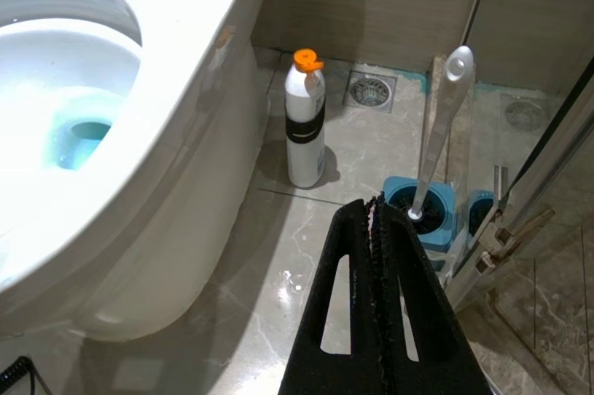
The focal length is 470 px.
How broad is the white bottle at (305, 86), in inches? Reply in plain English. To fit around the white bottle at (305, 86), the fingers should spread 2.2in.
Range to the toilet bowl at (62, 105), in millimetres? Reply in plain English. Seen from the camera, the toilet bowl at (62, 105) lies at a depth of 608mm.
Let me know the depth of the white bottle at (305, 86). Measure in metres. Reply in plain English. The distance from the camera to the white bottle at (305, 86) is 0.638m.
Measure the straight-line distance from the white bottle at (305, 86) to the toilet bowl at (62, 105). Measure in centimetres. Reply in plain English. The distance of the white bottle at (305, 86) from the toilet bowl at (62, 105) is about 31.7cm.
